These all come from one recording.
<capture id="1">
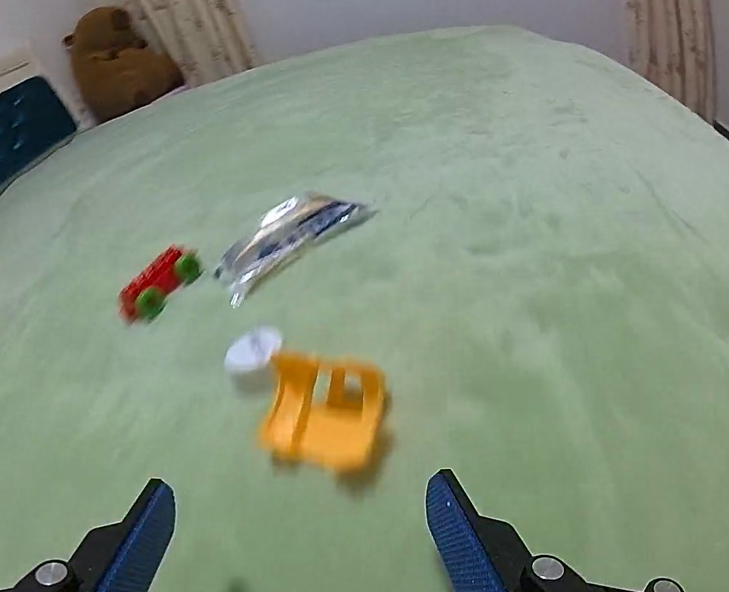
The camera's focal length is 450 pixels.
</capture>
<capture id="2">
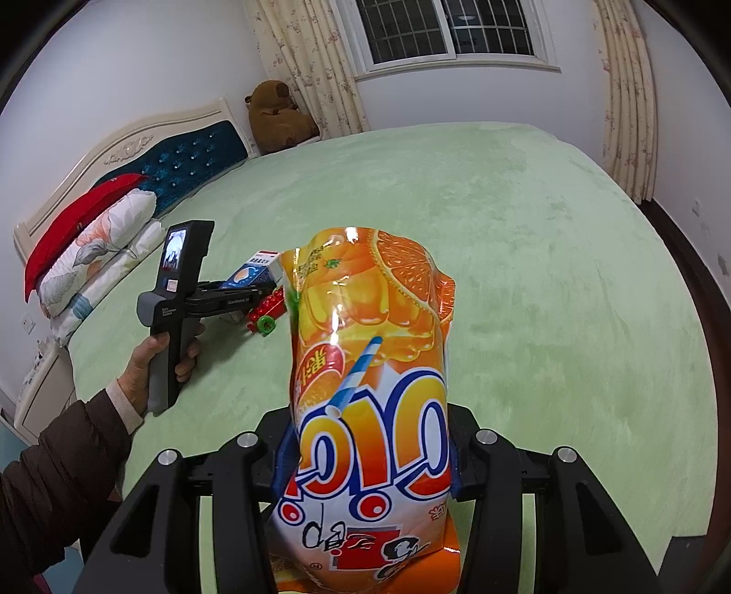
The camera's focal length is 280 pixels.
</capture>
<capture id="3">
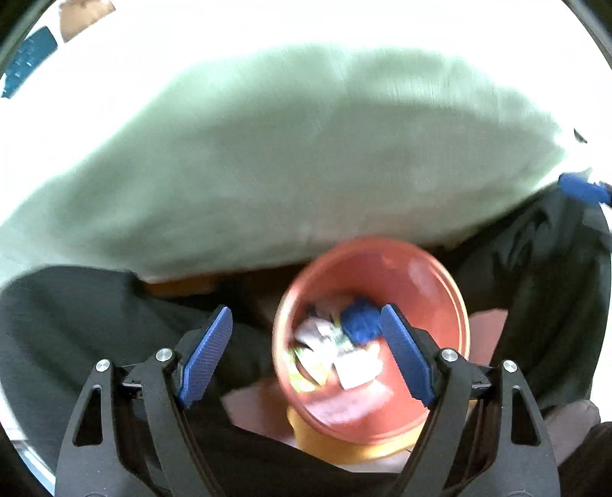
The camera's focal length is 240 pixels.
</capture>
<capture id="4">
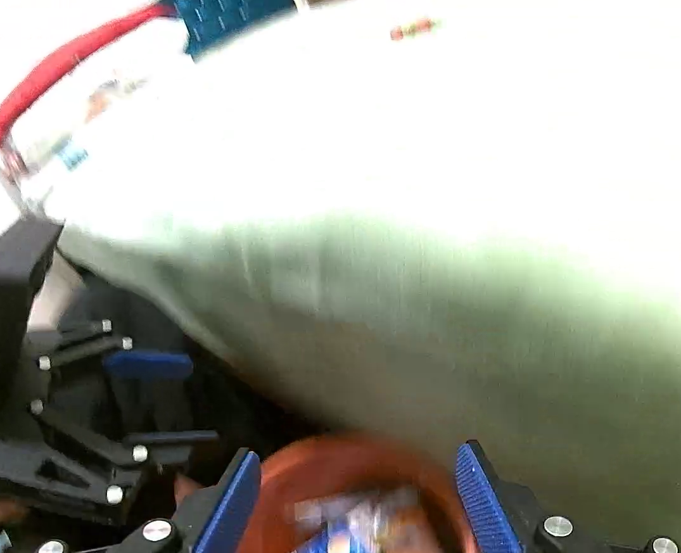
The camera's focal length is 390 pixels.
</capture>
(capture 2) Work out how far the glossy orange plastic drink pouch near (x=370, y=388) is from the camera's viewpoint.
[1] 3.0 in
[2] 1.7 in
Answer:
1
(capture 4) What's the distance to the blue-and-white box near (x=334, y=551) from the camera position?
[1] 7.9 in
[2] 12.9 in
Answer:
2
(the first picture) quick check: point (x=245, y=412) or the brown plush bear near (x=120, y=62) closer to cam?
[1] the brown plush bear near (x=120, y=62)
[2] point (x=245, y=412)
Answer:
2
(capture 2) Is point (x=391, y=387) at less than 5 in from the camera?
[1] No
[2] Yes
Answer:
2
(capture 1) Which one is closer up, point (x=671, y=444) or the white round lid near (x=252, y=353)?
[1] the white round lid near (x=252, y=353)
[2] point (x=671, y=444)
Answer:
2
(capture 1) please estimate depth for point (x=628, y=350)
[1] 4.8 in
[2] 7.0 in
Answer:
2
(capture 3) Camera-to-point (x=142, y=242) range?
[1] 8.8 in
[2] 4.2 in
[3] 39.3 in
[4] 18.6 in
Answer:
2
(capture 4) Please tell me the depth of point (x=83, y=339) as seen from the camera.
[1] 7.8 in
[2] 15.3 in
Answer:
1
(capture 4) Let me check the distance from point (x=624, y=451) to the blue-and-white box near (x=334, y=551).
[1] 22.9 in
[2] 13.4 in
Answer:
2
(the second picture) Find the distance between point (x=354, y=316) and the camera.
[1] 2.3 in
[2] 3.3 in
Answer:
2
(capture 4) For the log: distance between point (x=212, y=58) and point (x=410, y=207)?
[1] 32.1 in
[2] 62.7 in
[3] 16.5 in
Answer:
2
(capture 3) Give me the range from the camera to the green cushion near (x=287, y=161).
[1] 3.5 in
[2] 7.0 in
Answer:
1
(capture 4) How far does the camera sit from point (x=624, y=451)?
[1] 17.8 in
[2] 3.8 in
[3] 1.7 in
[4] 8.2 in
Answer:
2
